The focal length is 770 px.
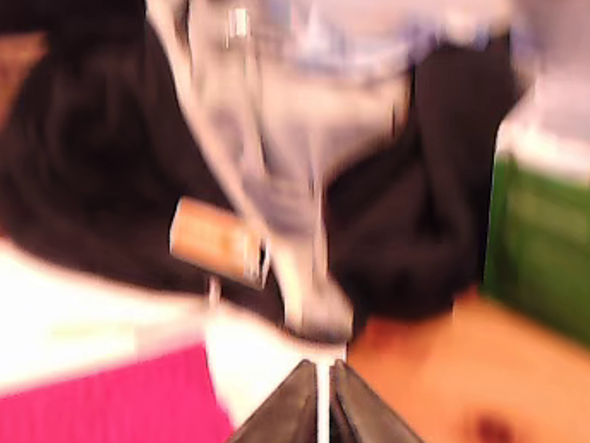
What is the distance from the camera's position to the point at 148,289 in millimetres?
599

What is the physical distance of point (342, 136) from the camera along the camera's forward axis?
612mm

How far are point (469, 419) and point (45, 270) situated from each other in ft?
1.144

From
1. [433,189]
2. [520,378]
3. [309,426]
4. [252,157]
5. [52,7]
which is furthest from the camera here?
[52,7]

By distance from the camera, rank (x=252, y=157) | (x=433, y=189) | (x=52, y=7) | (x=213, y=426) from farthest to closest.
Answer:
(x=52, y=7), (x=252, y=157), (x=433, y=189), (x=213, y=426)

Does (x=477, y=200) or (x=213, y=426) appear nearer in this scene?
(x=213, y=426)

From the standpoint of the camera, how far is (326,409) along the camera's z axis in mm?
114

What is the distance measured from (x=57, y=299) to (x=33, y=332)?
0.134 feet

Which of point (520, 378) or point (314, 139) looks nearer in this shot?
point (520, 378)

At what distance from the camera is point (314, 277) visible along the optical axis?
590 mm

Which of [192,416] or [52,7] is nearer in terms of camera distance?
[192,416]

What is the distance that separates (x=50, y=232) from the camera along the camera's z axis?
0.638 metres

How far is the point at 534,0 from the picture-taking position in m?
0.599

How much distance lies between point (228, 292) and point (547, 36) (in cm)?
30.9

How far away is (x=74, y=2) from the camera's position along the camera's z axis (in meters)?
0.768

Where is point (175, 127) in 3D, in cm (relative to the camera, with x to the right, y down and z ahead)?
(-10.1, -7.9, 65.8)

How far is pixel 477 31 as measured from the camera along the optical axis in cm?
66.1

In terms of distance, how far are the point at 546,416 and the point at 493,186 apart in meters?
0.188

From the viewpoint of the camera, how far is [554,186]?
1.679 ft

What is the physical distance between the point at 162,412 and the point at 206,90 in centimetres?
30.8

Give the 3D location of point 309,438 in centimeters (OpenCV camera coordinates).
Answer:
(0.2, 3.0, 10.7)

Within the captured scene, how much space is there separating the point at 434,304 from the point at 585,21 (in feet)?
0.723

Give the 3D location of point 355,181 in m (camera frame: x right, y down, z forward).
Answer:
(0.047, -0.031, 0.602)
